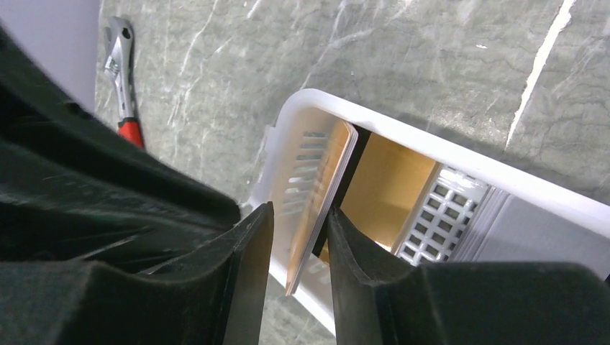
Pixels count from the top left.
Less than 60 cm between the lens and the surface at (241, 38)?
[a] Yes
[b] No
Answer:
[a]
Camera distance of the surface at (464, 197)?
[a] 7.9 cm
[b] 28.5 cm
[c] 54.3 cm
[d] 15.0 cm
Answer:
[d]
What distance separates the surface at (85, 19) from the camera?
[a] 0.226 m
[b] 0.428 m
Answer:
[b]
